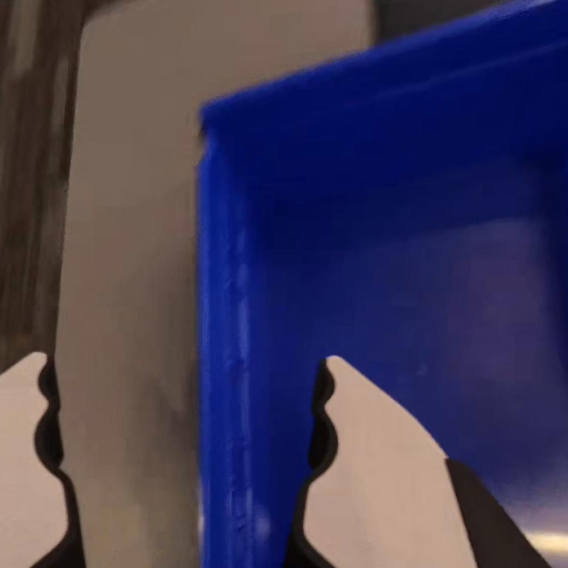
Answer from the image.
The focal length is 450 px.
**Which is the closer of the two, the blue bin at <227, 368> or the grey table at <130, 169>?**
The blue bin.

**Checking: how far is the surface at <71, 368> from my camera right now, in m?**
0.35 metres.

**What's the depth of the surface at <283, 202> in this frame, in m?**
0.36 metres.

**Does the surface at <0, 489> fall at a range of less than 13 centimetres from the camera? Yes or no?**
Yes.

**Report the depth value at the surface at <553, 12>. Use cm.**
26 centimetres.

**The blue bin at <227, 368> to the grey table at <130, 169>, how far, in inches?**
10 inches.

